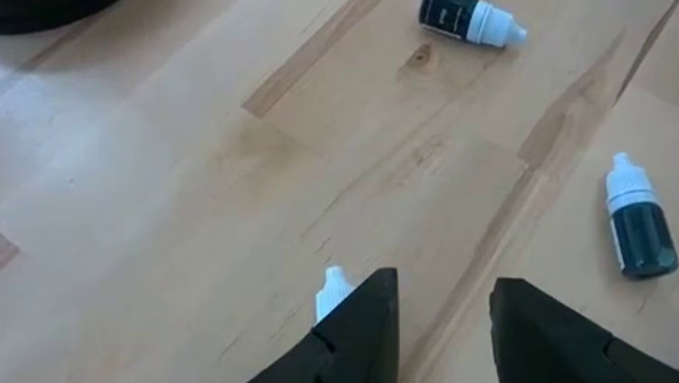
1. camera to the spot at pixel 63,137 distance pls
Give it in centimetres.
22.7 cm
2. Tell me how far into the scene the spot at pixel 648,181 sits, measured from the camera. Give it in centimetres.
17.7 cm
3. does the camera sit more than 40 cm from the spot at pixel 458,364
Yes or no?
no
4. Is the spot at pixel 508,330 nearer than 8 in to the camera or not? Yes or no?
yes
